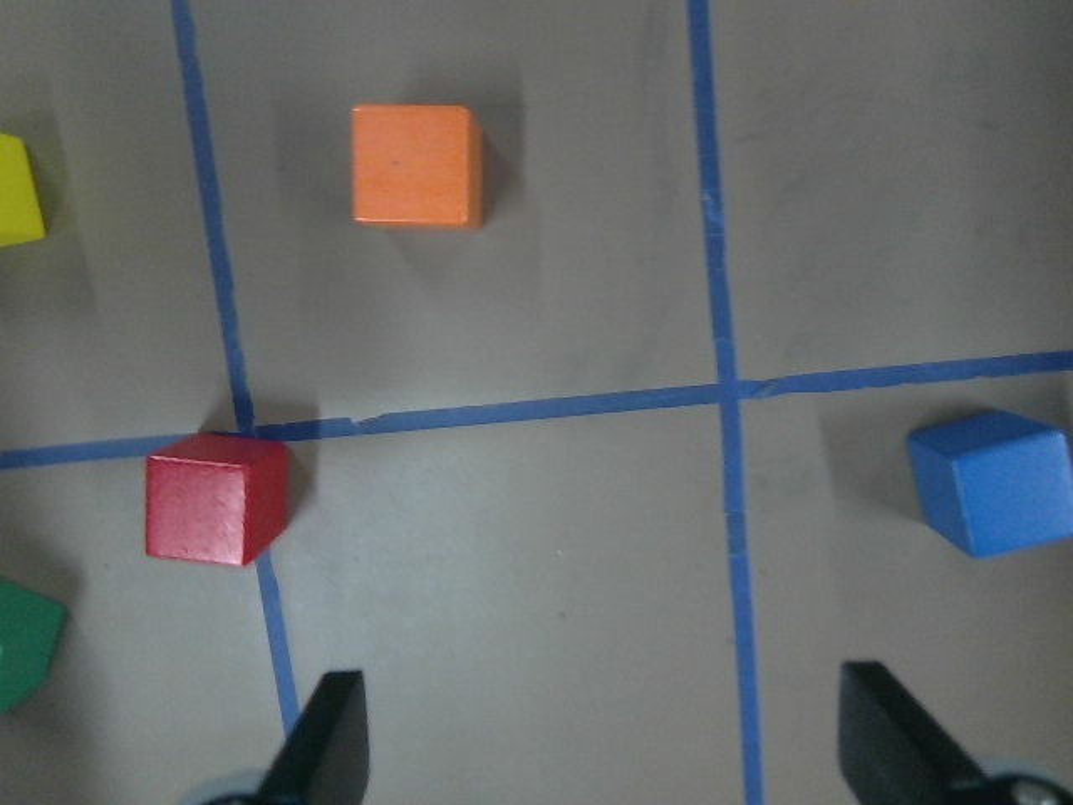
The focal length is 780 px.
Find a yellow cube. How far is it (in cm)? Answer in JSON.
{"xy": [20, 210], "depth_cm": 37.0}
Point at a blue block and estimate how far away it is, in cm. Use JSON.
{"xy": [993, 477], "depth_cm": 34.0}
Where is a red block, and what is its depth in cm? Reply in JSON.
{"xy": [213, 487], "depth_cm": 35.5}
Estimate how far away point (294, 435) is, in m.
0.401
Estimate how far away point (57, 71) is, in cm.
37.5
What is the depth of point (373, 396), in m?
0.396
